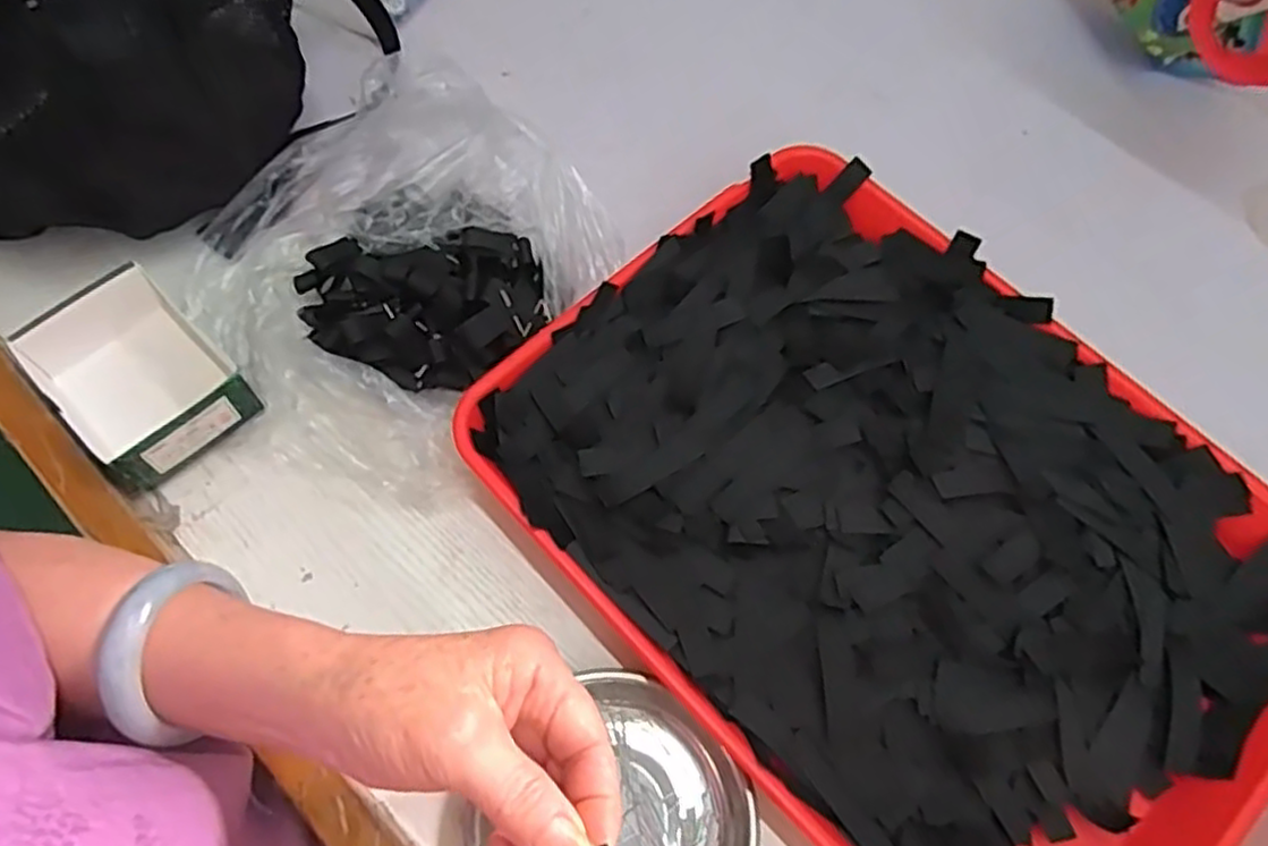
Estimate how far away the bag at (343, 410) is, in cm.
45.5
